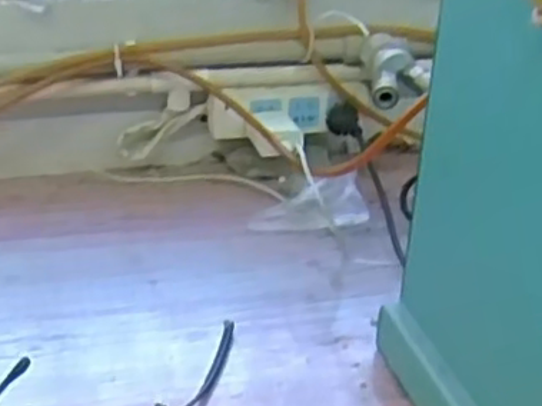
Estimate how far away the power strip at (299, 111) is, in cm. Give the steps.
Endpoints: (207, 109), (367, 98)
Physical size ≈ 17.2 cm
Size in the image = √((367 − 207)² + (109 − 98)²) = 160 px
Focal length ≈ 840 px
Distance from the camera = focal length × physical size / size in the image = 840 × 17.2 / 160 = 90.3 cm
